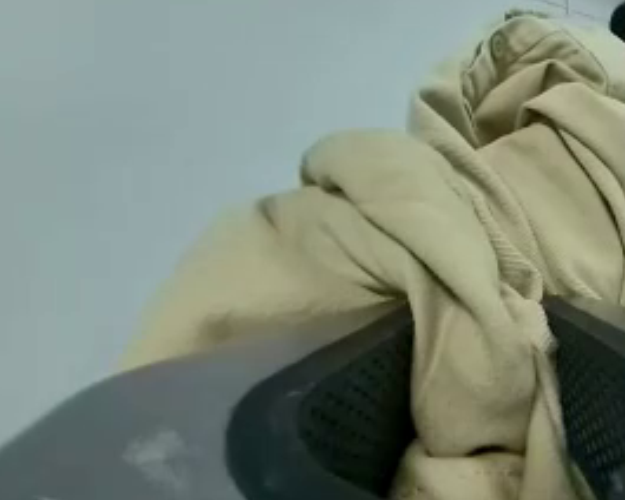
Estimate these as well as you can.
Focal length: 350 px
Along the camera's viewing axis, the point at column 185, row 121 is 118.7 centimeters out.
From the viewpoint of this photo, the point at column 295, row 38 is 119.6 centimeters away.
The camera is separated from the point at column 340, row 107 by 130.1 centimeters.
In this image, the depth of the point at column 272, row 29 is roughly 116.9 centimeters.
The camera is separated from the point at column 185, row 1 by 107.9 centimeters.
From the viewpoint of this photo, the point at column 234, row 93 is 120.0 centimeters away.
The point at column 262, row 137 lies at roughly 126.0 centimeters from the camera.
